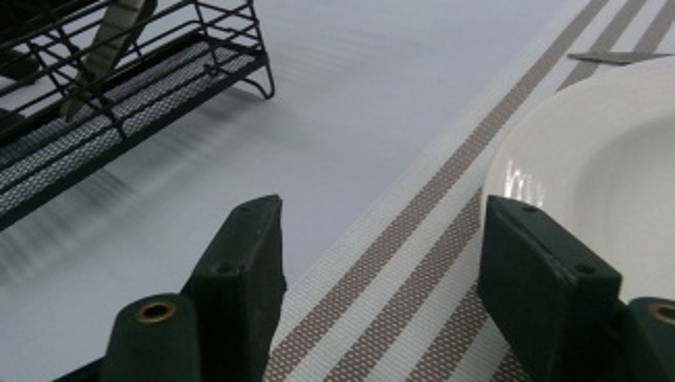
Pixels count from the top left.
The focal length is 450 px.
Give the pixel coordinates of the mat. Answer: (393, 299)
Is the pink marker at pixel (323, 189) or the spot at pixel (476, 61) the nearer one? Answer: This image doesn't seem to have a pink marker in it.
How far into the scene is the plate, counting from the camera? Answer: Estimated at 7.4 inches.
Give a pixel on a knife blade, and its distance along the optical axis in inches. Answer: (117, 19), 10.5 inches
